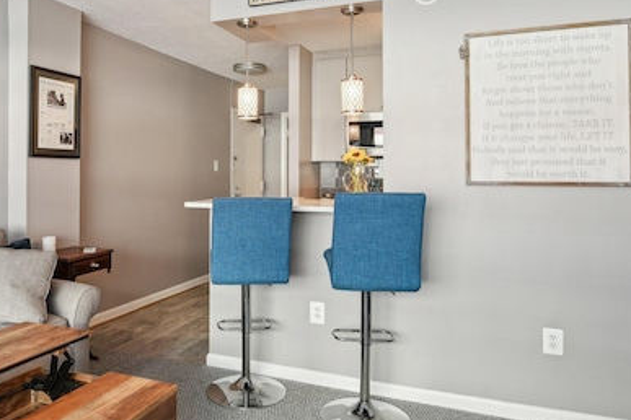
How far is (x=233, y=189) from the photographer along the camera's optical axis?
656 centimetres

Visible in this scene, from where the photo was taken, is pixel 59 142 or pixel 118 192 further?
pixel 118 192

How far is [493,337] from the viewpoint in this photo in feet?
9.52

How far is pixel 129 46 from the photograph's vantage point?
14.6 feet

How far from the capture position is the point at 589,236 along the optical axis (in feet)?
9.04

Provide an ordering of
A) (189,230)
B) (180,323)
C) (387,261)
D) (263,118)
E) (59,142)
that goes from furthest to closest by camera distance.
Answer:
1. (263,118)
2. (189,230)
3. (180,323)
4. (59,142)
5. (387,261)

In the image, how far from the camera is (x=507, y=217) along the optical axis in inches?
112

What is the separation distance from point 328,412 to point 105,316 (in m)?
2.31

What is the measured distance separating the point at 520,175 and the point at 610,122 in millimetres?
456

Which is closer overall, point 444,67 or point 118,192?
point 444,67

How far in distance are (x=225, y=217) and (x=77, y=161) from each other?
1688 mm

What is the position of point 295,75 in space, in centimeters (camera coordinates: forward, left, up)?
(472, 19, 123)

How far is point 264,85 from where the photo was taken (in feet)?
21.0

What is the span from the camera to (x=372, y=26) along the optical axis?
404cm

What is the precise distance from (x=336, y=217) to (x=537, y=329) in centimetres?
118

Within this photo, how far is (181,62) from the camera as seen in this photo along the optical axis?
532 cm

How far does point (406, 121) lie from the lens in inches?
116

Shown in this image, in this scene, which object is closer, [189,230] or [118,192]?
[118,192]

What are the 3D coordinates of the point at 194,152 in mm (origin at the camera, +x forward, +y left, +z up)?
(5688, 1356, 651)

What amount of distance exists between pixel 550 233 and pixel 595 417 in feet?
2.94

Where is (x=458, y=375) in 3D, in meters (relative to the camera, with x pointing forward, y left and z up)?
(2.96, -0.74, -0.87)

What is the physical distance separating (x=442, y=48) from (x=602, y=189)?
1046 millimetres

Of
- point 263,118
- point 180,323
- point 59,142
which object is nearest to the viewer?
point 59,142
